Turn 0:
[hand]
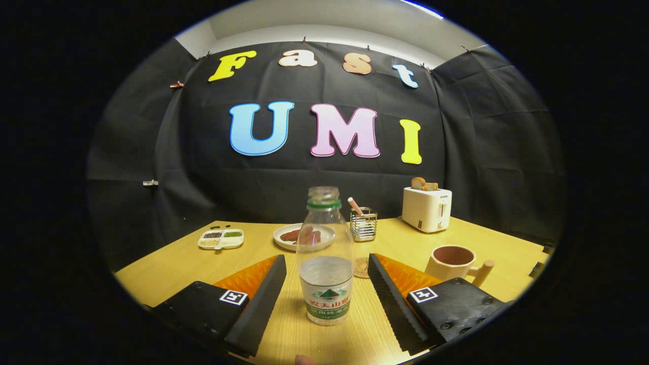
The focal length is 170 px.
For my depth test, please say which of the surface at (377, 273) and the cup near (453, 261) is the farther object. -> cup near (453, 261)
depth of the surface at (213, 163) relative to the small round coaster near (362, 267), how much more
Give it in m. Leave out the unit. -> 0.299
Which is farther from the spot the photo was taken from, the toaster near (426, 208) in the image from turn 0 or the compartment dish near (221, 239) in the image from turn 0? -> toaster
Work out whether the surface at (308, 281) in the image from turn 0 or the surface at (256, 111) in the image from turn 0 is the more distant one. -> surface at (256, 111) in the image from turn 0
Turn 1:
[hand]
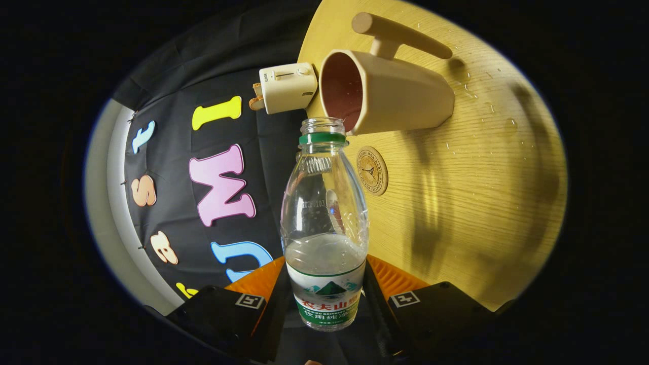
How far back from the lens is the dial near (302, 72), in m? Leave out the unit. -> 0.331
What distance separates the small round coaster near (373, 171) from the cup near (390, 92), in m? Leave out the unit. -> 0.201
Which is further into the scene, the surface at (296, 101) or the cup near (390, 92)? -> surface at (296, 101)
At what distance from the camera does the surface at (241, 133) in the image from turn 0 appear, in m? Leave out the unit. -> 0.626
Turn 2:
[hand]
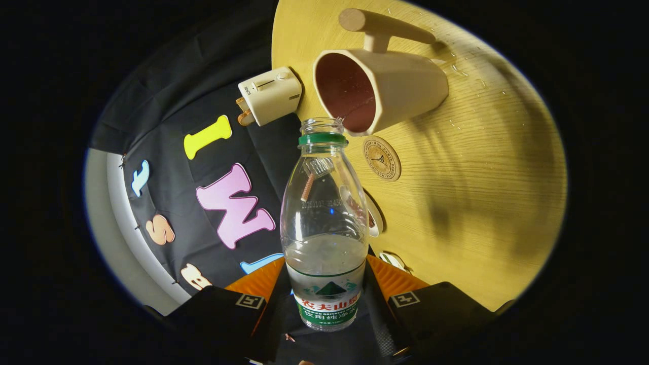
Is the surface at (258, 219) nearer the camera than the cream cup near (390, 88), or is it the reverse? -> cream cup near (390, 88)
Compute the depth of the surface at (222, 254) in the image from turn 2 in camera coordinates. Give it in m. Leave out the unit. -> 0.605
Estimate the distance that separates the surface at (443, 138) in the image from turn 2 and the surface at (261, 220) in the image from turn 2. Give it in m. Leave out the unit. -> 0.673
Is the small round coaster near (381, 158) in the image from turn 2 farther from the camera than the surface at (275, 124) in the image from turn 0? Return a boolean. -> False
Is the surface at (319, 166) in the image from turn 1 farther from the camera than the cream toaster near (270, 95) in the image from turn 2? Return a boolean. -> False
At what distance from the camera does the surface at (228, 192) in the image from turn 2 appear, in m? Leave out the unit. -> 0.620
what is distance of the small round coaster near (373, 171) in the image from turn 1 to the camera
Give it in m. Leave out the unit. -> 0.280
